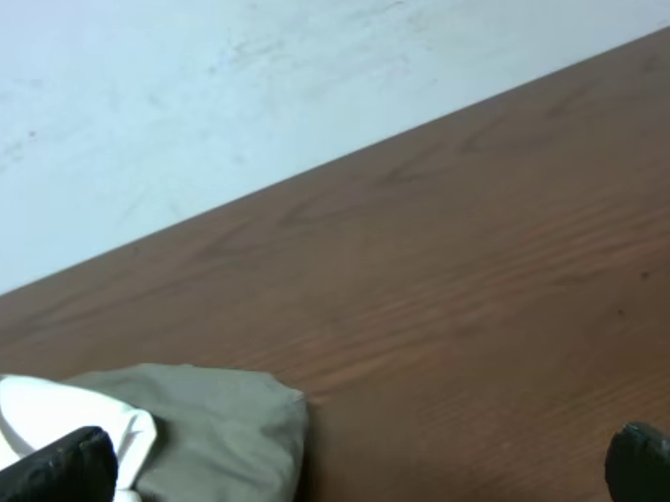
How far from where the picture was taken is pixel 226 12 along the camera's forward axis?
0.531m

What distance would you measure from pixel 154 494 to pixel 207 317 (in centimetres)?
23.1

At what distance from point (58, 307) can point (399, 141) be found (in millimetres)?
407

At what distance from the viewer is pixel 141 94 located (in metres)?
0.546

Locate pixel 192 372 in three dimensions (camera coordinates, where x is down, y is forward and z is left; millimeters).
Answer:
(68, 297, 79)

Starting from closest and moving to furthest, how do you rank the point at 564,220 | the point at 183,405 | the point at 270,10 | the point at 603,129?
the point at 183,405, the point at 564,220, the point at 603,129, the point at 270,10

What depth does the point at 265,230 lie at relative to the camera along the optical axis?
1.761ft

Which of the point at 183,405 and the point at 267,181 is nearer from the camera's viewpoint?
the point at 183,405

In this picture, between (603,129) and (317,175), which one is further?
(317,175)

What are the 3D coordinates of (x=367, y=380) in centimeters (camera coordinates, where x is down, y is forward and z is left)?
(8.2, 32.9, -2.1)

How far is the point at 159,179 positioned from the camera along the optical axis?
1.932 feet

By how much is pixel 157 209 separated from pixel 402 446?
427 millimetres

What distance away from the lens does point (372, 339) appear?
35.9 centimetres

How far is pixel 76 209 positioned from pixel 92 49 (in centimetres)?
16.7

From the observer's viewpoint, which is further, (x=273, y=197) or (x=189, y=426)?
(x=273, y=197)

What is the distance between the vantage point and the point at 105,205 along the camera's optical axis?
1.925 feet

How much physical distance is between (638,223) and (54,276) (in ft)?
1.913

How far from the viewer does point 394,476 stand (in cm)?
26.8

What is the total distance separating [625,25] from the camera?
645 mm

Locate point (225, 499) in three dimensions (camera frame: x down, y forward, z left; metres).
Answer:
(0.104, 0.218, 0.046)

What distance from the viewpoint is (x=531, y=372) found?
0.966 feet

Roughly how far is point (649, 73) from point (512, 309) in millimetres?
401

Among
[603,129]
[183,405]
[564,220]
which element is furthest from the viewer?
[603,129]
